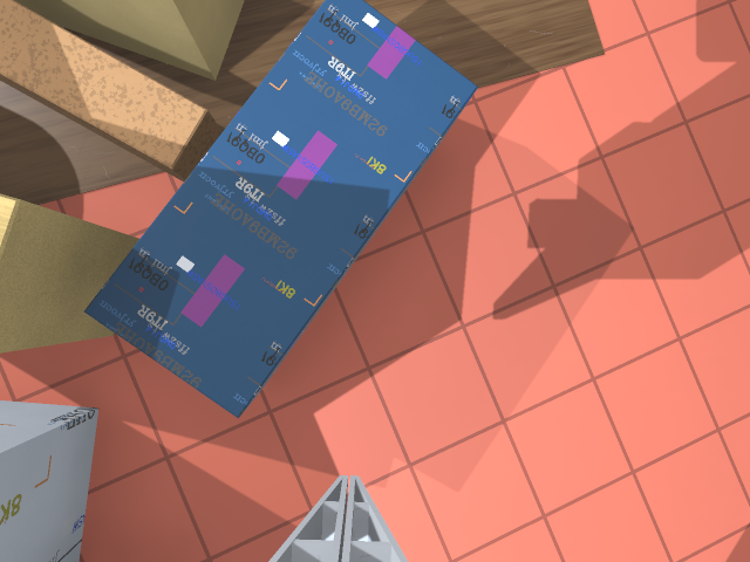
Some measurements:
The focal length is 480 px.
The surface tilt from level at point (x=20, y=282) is 90 deg.
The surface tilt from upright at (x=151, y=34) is 0 deg.
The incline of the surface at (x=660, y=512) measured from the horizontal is 0 deg.
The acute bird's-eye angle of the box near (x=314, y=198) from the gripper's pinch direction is 56 deg.
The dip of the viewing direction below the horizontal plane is 84 deg.
